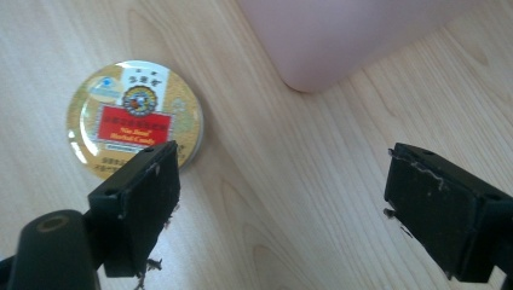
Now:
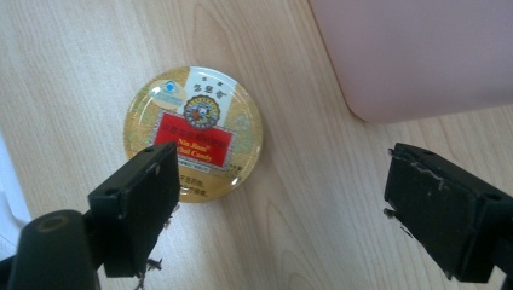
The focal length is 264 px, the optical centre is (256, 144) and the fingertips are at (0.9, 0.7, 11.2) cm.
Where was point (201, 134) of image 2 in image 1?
[141, 121]
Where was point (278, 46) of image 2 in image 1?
[211, 37]
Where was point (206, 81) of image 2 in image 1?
[140, 72]
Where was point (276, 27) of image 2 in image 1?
[206, 20]
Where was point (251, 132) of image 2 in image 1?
[188, 112]
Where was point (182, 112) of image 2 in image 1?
[121, 103]
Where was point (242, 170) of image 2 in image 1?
[185, 149]
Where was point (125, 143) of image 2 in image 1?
[69, 138]
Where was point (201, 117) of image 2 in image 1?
[140, 105]
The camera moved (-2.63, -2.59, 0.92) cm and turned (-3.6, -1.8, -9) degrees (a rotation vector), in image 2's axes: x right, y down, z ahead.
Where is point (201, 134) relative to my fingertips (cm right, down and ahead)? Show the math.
Same point in image 1: (141, 121)
Lens distortion: small
Without the rotation = (141, 121) rotated by (3.6, 1.8, 9) degrees = (156, 88)
Disparity in y = 88 - 134 = -46 px
Pixels from centre = 88 - 144 = -56 px
Depth = (focal length * move down - pixels from centre * move ahead) / disparity = (264 * (-2.59) - (-56) * 0.92) / (-46) = (-683.76 - (-51.52)) / (-46) = -632.24 / (-46) = 13.7 cm
Right of the camera = (x - centre x) * depth / focal length = (201 - 256) * 13.7 / 264 = -2.9 cm
Down from the camera = (y - centre y) * depth / focal length = (134 - 144) * 13.7 / 264 = -0.5 cm
From the fingertips = (right, down, depth) - fingertips = (-2.9, -0.5, 13.7) - (0.9, 0.7, 11.2) = (-3.8, -1.2, 2.5) cm
Between the fingers? no
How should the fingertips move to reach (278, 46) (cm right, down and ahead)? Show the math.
Same point in image 1: (211, 37)
Lens distortion: small
Without the rotation = (211, 37) rotated by (3.6, 1.8, 9) degrees = (237, 12)
Disparity in x = 237 - 278 = -41 px
Pixels from centre = 237 - 256 = -19 px
Depth = (focal length * move right - pixels from centre * move ahead) / disparity = (264 * (-2.63) - (-19) * 0.92) / (-41) = (-694.32 - (-17.48)) / (-41) = -676.84 / (-41) = 16.5 cm
Right of the camera = (x - centre x) * depth / focal length = (278 - 256) * 16.5 / 264 = 1.4 cm
Down from the camera = (y - centre y) * depth / focal length = (46 - 144) * 16.5 / 264 = -6.1 cm
From the fingertips = (right, down, depth) - fingertips = (1.4, -6.1, 16.5) - (0.9, 0.7, 11.2) = (0.5, -6.8, 5.3) cm
Between the fingers? no
